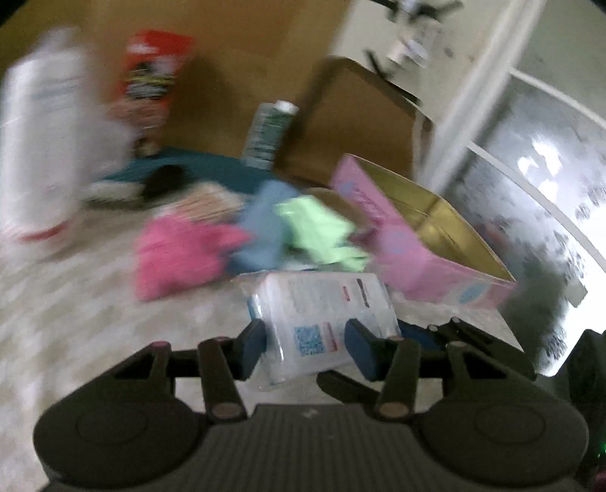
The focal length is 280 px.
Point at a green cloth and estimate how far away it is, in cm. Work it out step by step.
Location: (322, 235)
Edge pixels: (277, 205), (366, 265)
Span in pixels = √((366 - 277)² + (265 - 205)²) = 107 px
Actual span ≈ 11.1 cm
Depth = focal length · actual span / span in pixels = 280 · 11.1 / 107 = 29.0 cm
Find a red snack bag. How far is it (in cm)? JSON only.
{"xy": [152, 83], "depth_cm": 26.1}
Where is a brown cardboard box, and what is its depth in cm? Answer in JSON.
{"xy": [360, 125], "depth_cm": 52.6}
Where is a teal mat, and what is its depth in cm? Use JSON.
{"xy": [212, 167], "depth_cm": 40.7}
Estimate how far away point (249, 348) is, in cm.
10.8
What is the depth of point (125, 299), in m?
0.176
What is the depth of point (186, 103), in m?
0.384
